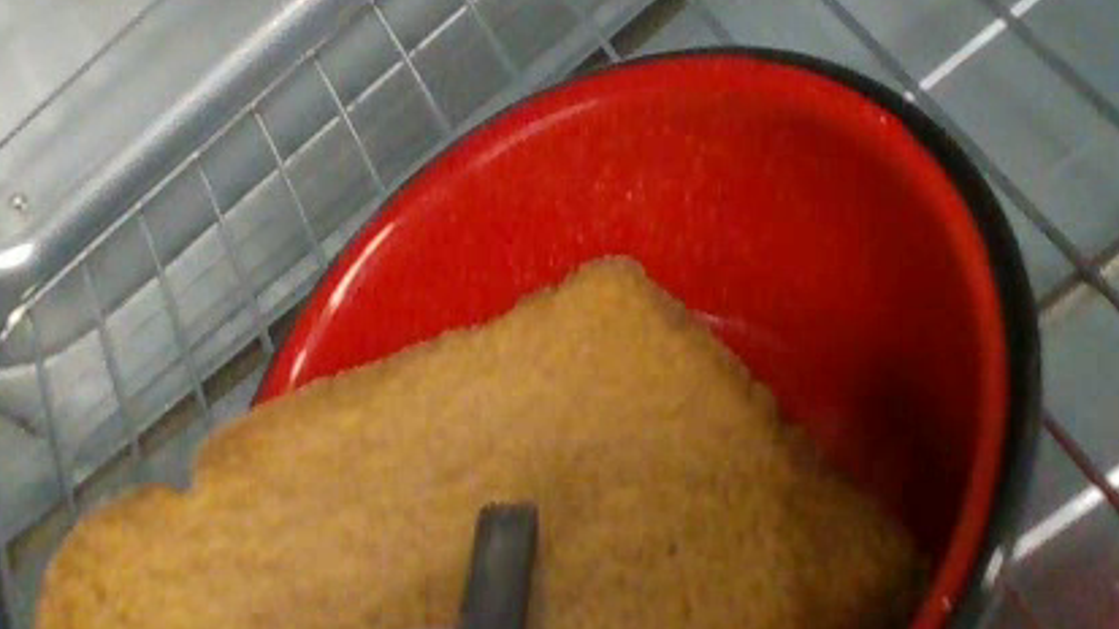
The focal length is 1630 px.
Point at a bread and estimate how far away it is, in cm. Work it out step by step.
Pixel: (722, 589)
Edges: (54, 556), (876, 506)
Size in pixels = sqrt((876 - 54)^2 + (556 - 506)^2) = 824 px
Physical size ≈ 14.0 cm
Distance = focal length * physical size / size in pixels = 1630 * 14.0 / 824 = 27.7 cm
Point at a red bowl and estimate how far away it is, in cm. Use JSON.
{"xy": [789, 199], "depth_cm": 29.7}
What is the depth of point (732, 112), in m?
0.29
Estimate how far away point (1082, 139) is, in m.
0.35
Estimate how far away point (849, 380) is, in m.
0.29
